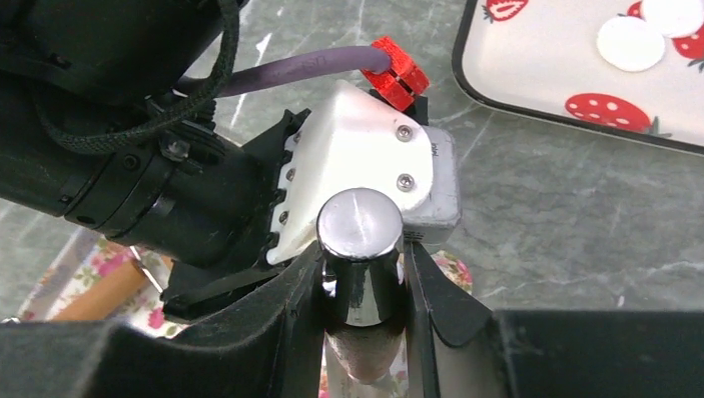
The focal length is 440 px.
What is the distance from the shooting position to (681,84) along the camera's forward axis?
0.329 metres

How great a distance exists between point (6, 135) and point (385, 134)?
11.3 centimetres

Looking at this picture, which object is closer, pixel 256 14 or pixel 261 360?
pixel 261 360

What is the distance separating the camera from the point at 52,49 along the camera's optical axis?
11.9cm

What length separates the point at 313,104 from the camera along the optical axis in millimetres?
381

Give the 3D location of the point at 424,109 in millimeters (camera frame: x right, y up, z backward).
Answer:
(27, 33, -160)

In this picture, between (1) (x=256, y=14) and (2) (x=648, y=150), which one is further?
(1) (x=256, y=14)

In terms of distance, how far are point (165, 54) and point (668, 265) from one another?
0.343m

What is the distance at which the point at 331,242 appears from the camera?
0.106 m

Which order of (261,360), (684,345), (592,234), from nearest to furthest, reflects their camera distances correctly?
1. (684,345)
2. (261,360)
3. (592,234)

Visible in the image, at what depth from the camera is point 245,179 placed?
0.185m

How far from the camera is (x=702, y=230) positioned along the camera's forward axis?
11.81 inches

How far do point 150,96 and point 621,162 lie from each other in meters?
0.329

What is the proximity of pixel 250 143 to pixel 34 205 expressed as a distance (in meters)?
0.089

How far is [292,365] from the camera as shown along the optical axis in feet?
0.288

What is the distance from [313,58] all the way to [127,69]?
2.04 inches

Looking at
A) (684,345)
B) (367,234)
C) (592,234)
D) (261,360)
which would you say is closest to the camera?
(684,345)

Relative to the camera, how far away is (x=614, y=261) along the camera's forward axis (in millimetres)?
305

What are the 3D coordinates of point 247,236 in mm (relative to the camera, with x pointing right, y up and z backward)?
(-43, -15, -183)

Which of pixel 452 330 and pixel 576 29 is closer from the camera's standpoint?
pixel 452 330

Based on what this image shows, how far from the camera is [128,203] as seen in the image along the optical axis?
16.1 centimetres

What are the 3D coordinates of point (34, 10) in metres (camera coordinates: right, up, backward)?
(-0.078, 0.047, -0.113)

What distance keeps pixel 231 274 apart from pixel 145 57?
0.090m
